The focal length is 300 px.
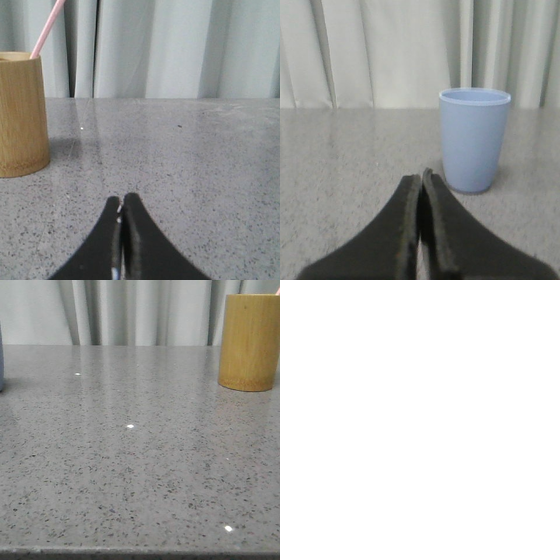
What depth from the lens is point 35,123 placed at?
328mm

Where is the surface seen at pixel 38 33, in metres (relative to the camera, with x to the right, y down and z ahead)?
(-0.211, -0.222, 0.623)

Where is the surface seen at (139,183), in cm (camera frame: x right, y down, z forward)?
(-0.1, 4.7, 33.5)

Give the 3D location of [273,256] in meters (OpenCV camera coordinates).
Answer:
(0.101, 0.088, 0.243)

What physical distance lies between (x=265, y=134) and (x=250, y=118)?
78 mm

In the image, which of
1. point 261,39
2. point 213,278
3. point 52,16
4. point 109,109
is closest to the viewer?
point 213,278

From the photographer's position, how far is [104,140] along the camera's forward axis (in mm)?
448

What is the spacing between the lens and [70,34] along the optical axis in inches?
25.54

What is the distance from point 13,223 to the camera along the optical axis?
26.2cm

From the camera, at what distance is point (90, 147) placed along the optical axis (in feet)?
1.383

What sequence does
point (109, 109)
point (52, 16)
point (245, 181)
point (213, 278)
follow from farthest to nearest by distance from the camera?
point (109, 109) > point (245, 181) > point (52, 16) > point (213, 278)

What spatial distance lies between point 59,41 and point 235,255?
21.41 inches

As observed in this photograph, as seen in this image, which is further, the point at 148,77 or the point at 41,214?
the point at 148,77

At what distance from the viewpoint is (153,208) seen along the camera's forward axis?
0.293 meters

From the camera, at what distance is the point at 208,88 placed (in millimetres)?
707

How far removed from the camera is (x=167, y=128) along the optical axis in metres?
0.503

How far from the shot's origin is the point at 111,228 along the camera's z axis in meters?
0.087

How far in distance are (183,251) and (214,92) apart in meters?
0.543

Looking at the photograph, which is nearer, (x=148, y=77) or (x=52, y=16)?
(x=52, y=16)

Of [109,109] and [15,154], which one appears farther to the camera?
[109,109]

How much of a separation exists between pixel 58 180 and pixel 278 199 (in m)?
0.228

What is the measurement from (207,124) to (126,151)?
179 millimetres

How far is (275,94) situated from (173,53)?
251mm
